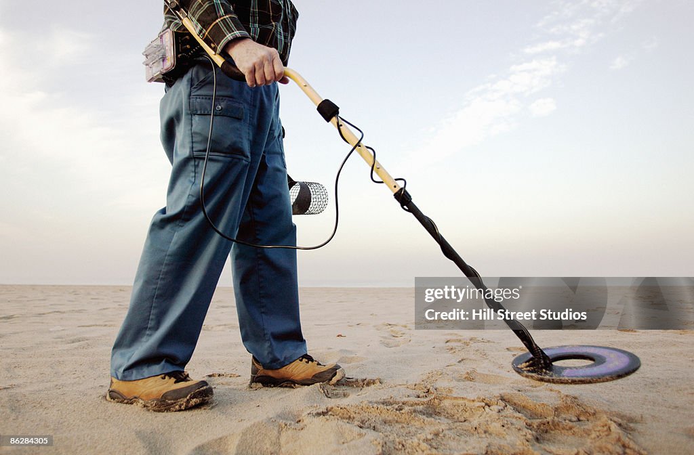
In real life, the hiking boot at 162,392 is about 0.28 m long.
Measured across, the hiking boot at 162,392 comes to 0.10 m.
End to end, the metal detector coil at 581,373 spans about 0.35 m.
The blue cargo pants is roughly 0.40 m across.
